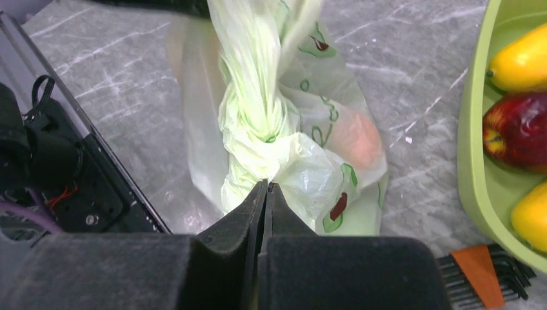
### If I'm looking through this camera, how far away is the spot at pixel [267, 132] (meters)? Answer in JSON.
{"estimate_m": 0.160}

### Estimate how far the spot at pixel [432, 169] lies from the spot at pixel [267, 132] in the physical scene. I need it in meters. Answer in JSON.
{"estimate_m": 0.208}

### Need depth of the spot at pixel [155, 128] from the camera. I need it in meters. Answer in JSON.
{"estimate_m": 0.342}

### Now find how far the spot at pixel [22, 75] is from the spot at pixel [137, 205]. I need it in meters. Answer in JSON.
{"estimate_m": 0.276}

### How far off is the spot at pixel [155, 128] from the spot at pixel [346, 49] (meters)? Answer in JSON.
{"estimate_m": 0.250}

